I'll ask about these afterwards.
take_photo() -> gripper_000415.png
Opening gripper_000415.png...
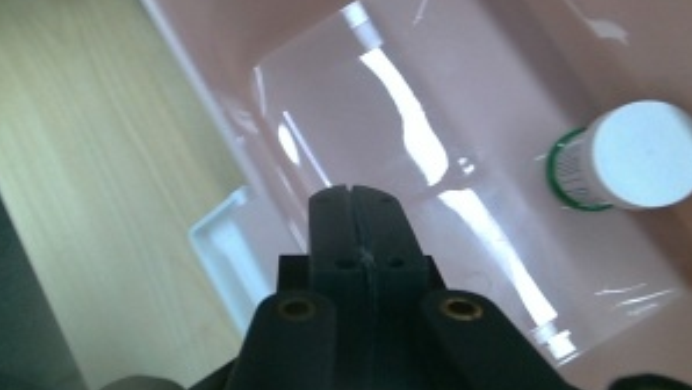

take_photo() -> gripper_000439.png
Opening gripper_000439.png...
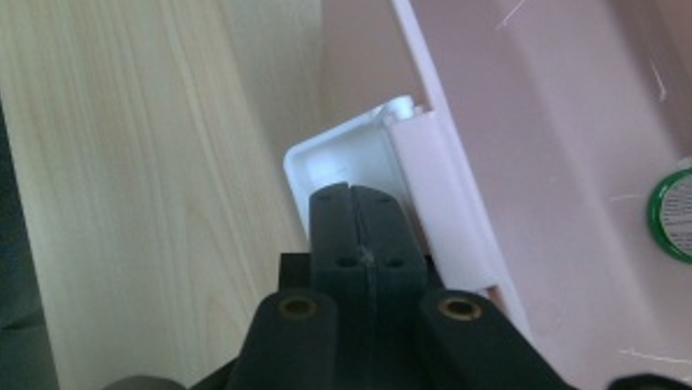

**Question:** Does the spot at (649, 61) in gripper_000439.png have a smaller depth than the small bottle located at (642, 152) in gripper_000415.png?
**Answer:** No.

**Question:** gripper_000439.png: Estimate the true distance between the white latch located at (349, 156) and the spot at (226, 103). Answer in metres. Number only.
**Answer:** 0.137

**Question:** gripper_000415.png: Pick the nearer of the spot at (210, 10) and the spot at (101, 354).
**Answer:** spot at (210, 10)

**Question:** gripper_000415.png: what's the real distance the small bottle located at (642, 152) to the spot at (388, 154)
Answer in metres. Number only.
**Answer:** 0.106

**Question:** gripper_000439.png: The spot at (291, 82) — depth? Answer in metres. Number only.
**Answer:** 0.220

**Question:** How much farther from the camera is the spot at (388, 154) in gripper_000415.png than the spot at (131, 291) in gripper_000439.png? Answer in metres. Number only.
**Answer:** 0.048

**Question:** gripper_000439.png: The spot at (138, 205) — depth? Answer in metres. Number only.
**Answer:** 0.211

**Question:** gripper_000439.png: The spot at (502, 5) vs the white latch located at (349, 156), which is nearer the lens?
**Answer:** white latch located at (349, 156)

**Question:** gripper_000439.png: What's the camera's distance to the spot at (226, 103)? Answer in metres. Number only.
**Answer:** 0.218

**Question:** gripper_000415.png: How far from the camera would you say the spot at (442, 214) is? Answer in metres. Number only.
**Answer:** 0.251

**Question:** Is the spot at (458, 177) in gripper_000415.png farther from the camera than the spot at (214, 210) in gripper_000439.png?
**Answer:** Yes.

